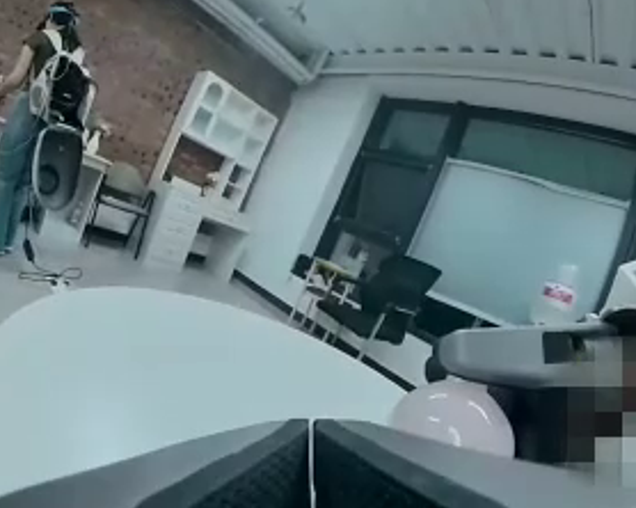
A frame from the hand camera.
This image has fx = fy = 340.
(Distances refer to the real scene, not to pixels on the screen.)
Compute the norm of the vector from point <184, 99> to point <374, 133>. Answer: 2.08 m
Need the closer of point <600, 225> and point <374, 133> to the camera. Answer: point <600, 225>
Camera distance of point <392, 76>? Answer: 3.28 m
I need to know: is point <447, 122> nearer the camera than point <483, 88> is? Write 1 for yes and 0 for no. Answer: 0
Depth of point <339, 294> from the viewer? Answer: 2.95 m
